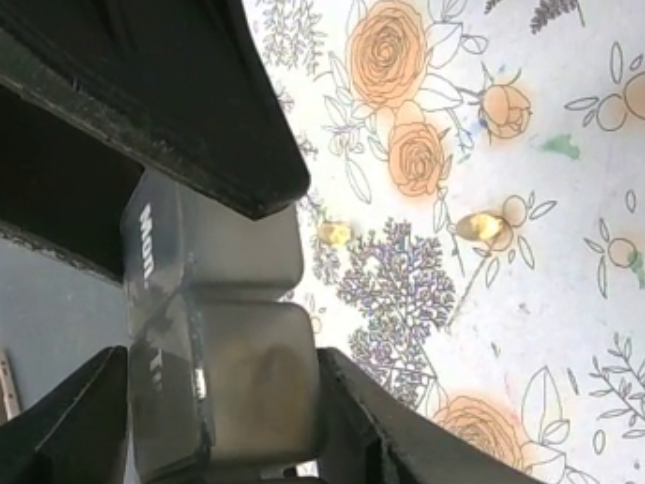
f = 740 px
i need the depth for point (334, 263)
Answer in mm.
Roughly 312 mm.
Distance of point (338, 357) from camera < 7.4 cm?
No.
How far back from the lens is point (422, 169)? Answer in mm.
Approximately 272 mm.
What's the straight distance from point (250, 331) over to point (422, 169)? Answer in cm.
Around 17.1 cm, point to point.
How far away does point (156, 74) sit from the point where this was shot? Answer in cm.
Point (156, 74) sits about 11.2 cm away.
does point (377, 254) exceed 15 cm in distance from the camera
Yes.
